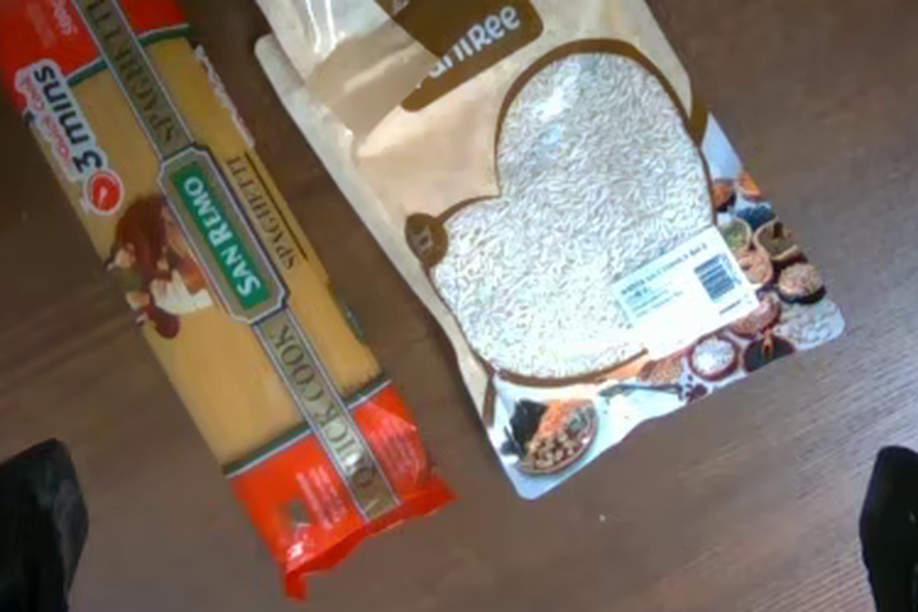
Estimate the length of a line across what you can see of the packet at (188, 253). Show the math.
Physical size ≈ 7.9 cm
Edge pixels: (124, 292), (281, 198)
Apparent size = √((281 - 124)² + (292 - 198)²) = 183 px
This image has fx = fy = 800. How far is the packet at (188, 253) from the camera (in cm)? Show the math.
Distance = focal length · physical size / apparent size = 800 · 7.9 / 183 = 34.5 cm
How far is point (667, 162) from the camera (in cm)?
33.0
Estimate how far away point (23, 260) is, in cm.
38.6
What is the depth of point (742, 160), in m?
0.34
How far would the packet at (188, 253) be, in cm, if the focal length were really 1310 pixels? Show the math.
Distance = focal length · physical size / apparent size = 1310 · 7.9 / 183 = 56.6 cm
